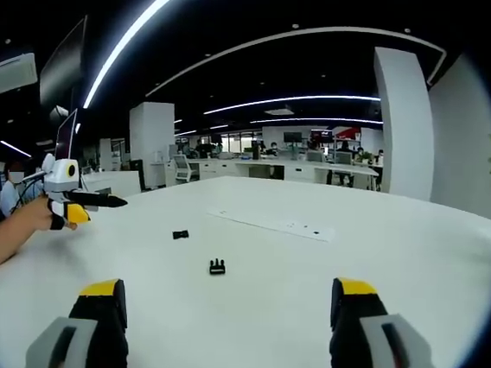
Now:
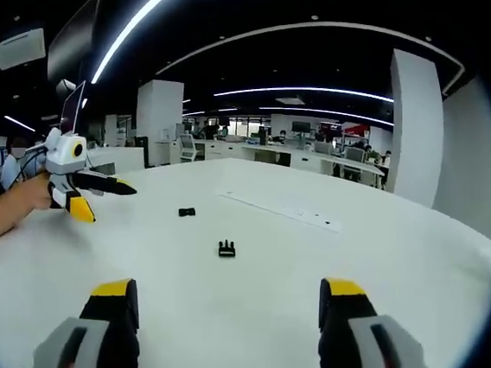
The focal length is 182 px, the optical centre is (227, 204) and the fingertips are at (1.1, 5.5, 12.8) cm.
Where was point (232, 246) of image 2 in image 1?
[222, 264]
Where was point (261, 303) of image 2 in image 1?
[252, 315]
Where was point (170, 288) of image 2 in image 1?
[165, 305]
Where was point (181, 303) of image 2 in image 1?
[175, 318]
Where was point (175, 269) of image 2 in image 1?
[170, 289]
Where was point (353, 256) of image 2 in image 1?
[344, 262]
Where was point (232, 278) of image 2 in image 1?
[224, 294]
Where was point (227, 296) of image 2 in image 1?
[219, 310]
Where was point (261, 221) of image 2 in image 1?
[251, 238]
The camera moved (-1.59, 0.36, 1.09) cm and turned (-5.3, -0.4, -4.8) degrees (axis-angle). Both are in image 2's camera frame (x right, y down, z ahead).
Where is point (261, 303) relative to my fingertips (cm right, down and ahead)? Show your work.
Match in image 1: (252, 315)
Lens distortion: too large to triangulate
Estimated depth ≈ 14.5 cm
Right of the camera ≈ 3.1 cm
Down from the camera ≈ 9.0 cm
From the fingertips = (right, down, depth) - fingertips = (3.1, 9.0, 14.5) - (1.1, 5.5, 12.8) = (2.0, 3.5, 1.7) cm
If I closed now, would that point be between the fingertips? no
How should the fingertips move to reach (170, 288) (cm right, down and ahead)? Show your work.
Match in image 1: (165, 305)
Lens distortion: too large to triangulate
Estimated depth ≈ 15.8 cm
Right of the camera ≈ -5.5 cm
Down from the camera ≈ 8.2 cm
From the fingertips = (right, down, depth) - fingertips = (-5.5, 8.2, 15.8) - (1.1, 5.5, 12.8) = (-6.6, 2.7, 3.0) cm
If I closed now, would that point be between the fingertips? no
